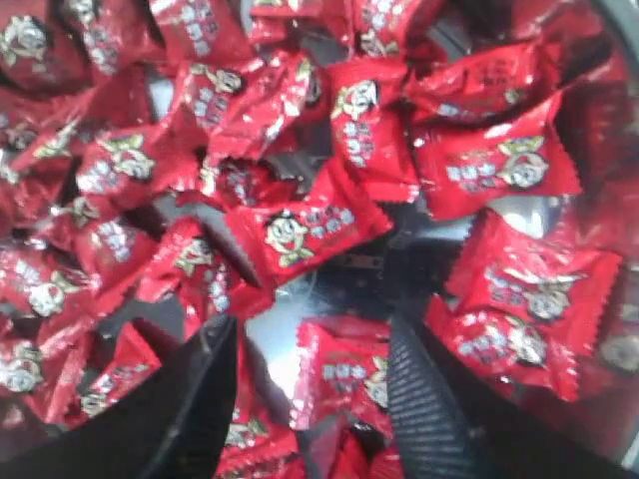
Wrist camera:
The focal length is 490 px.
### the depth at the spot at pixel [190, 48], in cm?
14 centimetres

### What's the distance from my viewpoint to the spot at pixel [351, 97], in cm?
13 centimetres

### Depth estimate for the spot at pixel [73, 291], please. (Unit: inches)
6 inches

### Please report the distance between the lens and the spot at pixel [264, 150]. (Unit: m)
0.13 metres

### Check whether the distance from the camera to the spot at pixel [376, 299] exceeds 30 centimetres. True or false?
False

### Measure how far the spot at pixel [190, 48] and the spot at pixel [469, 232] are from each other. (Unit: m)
0.10 metres

